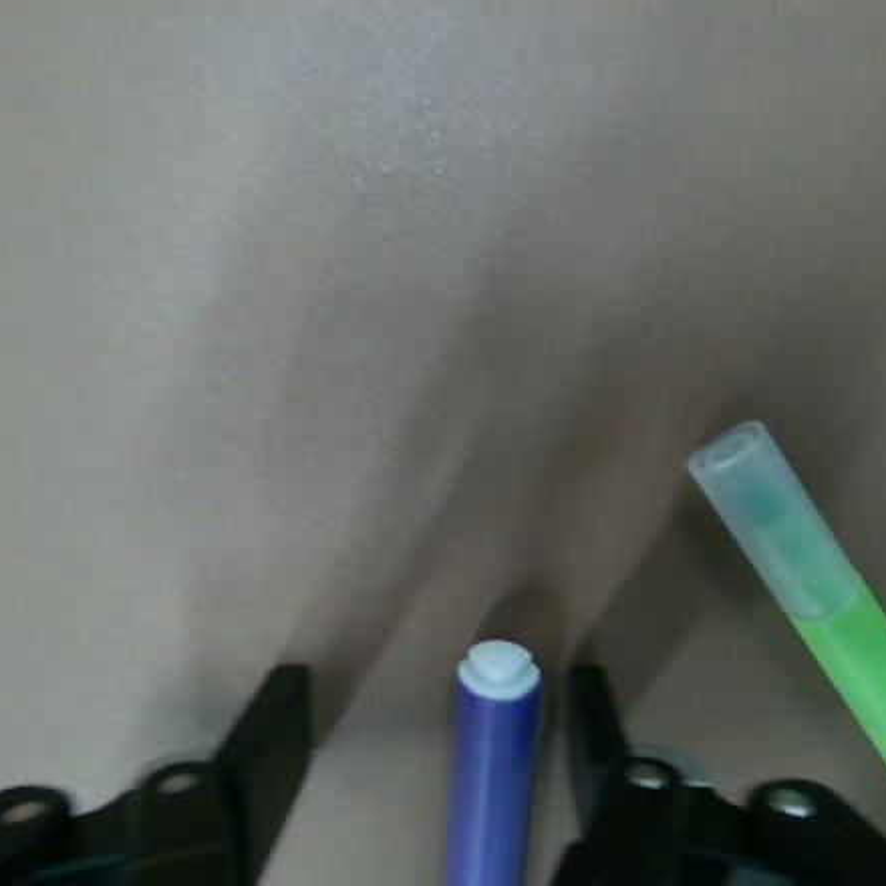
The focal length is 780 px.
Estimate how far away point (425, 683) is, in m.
0.15
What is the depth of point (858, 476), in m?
0.14
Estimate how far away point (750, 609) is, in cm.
14.9
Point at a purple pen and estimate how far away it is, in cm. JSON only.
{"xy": [500, 776], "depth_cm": 14.3}
